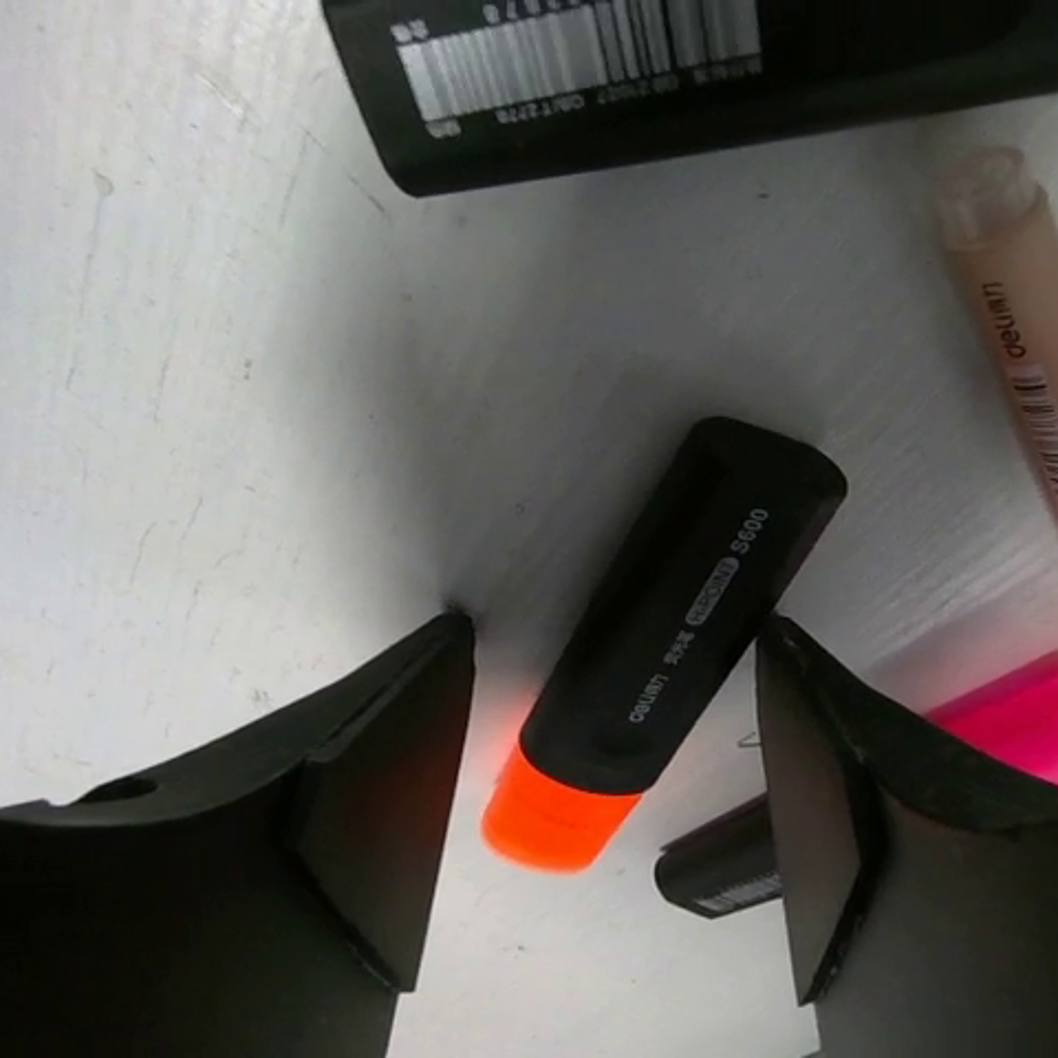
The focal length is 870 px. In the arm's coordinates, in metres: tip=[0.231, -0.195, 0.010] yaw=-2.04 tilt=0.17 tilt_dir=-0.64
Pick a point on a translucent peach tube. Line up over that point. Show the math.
Translucent peach tube: at (999, 230)
Where the gripper would land: (611, 634)
Offset right in the image ~ 0.046 m
Offset up in the image ~ 0.074 m
Image right, in the arm's axes = (cos(yaw), sin(yaw)) = (cos(-2.04), sin(-2.04)) = (-0.452, -0.892)
Image up, in the arm's axes = (-sin(yaw), cos(yaw)) = (0.892, -0.452)
Move = offset right * image right + offset up * image up = 0.046 * (-0.452, -0.892) + 0.074 * (0.892, -0.452) = (0.045, -0.074) m
Goal = tip + move = (0.231, -0.195) + (0.045, -0.074) = (0.276, -0.269) m
Length of the move = sqrt(0.045**2 + (-0.074)**2) = 0.087 m
Lined up before moving (within 0.02 m)? 0.087 >= 0.02, so no
